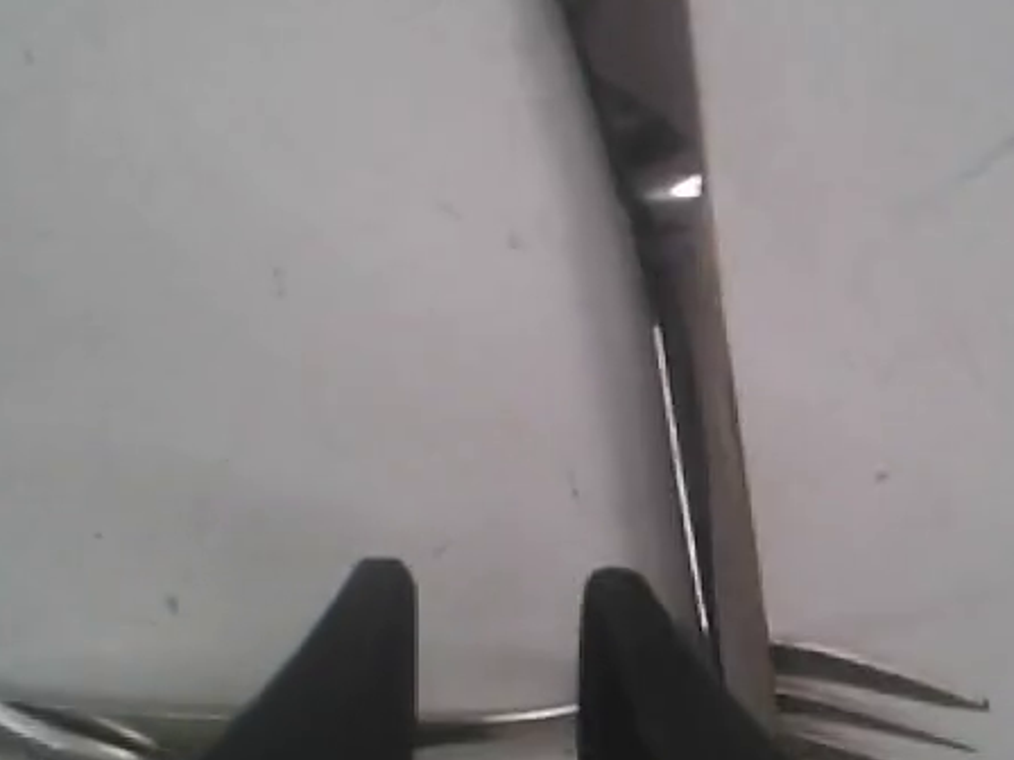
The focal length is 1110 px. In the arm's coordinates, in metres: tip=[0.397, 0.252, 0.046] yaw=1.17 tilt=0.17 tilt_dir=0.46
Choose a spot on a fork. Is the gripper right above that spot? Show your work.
Fork: pixel (843, 668)
Going straight down, the gripper lands at: (469, 503)
Offset right in the image ≈ 0.059 m
Offset up in the image ≈ -0.032 m
Image right, in the arm's axes = (cos(yaw), sin(yaw)) = (cos(1.17), sin(1.17)) = (0.390, 0.921)
Image up, in the arm's axes = (-sin(yaw), cos(yaw)) = (-0.921, 0.390)
Move = offset right × image right + offset up × image up = 0.059 × (0.390, 0.921) + (-0.032) × (-0.921, 0.390) = (0.052, 0.042) m
Goal = tip + move = (0.397, 0.252) + (0.052, 0.042) = (0.449, 0.294) m
Length of the move = √(0.052² + 0.042²) = 0.067 m
Lined up (within 0.02 m)? 0.067 ≥ 0.02, so no
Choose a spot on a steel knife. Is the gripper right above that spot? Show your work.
Steel knife: pixel (668, 213)
Going straight down, the gripper lands at: (469, 503)
Offset right in the image ≈ 0.025 m
Offset up in the image ≈ 0.042 m
Image right, in the arm's axes = (cos(yaw), sin(yaw)) = (cos(1.17), sin(1.17)) = (0.390, 0.921)
Image up, in the arm's axes = (-sin(yaw), cos(yaw)) = (-0.921, 0.390)
Move = offset right × image right + offset up × image up = 0.025 × (0.390, 0.921) + 0.042 × (-0.921, 0.390) = (-0.029, 0.039) m
Goal = tip + move = (0.397, 0.252) + (-0.029, 0.039) = (0.368, 0.291) m
Length of the move = √((-0.029)² + 0.039²) = 0.049 m
Lined up (within 0.02 m)? 0.049 ≥ 0.02, so no
